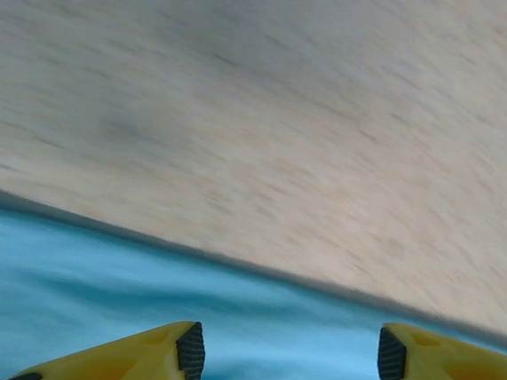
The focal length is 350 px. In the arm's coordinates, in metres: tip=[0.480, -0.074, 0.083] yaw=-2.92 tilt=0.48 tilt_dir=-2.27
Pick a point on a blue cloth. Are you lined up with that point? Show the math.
Blue cloth: at (290, 359)
Spot straight below the gripper: (230, 262)
Offset right in the picture ≈ 0.029 m
Offset up in the picture ≈ -0.056 m
Picture right, in the arm's axes = (cos(yaw), sin(yaw)) = (cos(-2.92), sin(-2.92)) = (-0.976, -0.220)
Picture up, in the arm's axes = (-sin(yaw), cos(yaw)) = (0.220, -0.976)
Move = offset right × picture right + offset up × picture up = 0.029 × (-0.976, -0.220) + (-0.056) × (0.220, -0.976) = (-0.041, 0.048) m
Goal = tip + move = (0.480, -0.074) + (-0.041, 0.048) = (0.439, -0.026) m
Distance to move = √((-0.041)² + 0.048²) = 0.063 m
Lined up (within 0.02 m)? 0.063 ≥ 0.02, so no
